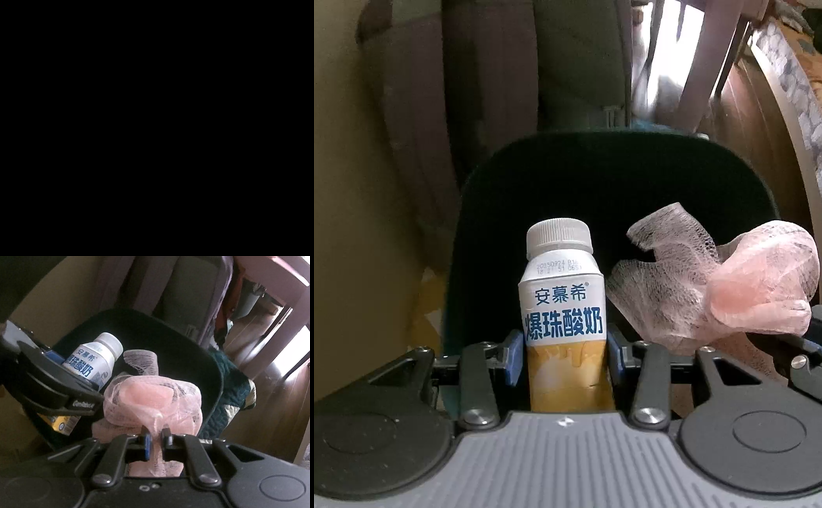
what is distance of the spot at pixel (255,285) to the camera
0.689 metres
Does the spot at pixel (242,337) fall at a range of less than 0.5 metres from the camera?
no
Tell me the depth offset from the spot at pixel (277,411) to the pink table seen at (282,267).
-0.629 metres
